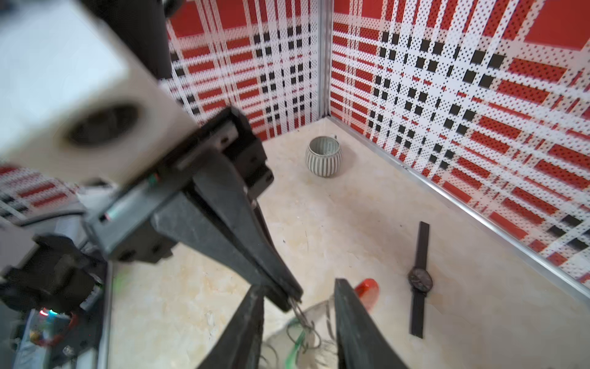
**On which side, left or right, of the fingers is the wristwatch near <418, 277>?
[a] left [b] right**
b

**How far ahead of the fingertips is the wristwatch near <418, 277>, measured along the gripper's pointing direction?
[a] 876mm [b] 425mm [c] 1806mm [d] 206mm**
d

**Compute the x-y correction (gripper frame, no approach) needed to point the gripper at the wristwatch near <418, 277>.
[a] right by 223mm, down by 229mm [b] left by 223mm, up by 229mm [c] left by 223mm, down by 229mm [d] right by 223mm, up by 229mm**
a

